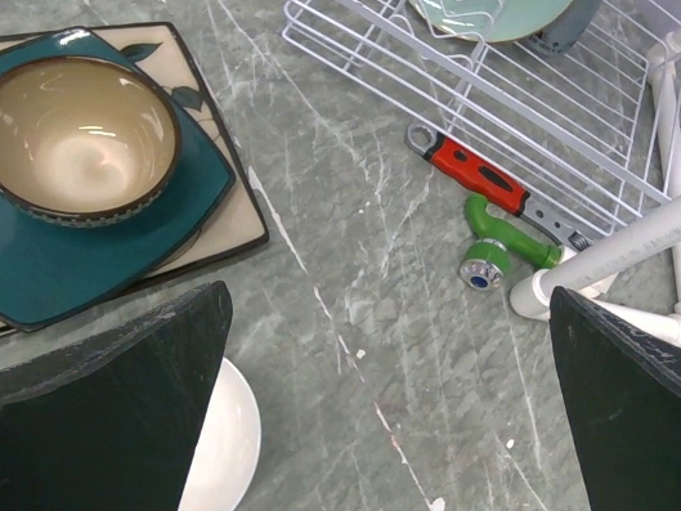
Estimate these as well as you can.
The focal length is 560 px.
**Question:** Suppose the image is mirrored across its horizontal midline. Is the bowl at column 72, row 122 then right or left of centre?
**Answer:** left

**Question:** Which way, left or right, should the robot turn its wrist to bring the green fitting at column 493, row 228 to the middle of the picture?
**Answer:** right

